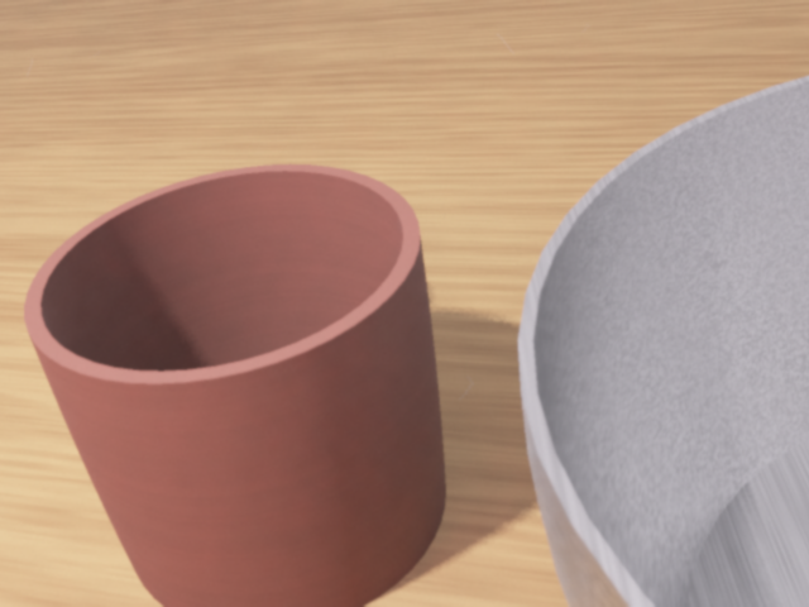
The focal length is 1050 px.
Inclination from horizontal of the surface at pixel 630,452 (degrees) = 67
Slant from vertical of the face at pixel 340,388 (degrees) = 1
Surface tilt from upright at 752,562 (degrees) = 90
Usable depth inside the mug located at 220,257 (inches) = 3
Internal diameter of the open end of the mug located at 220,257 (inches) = 3
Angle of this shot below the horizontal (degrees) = 34
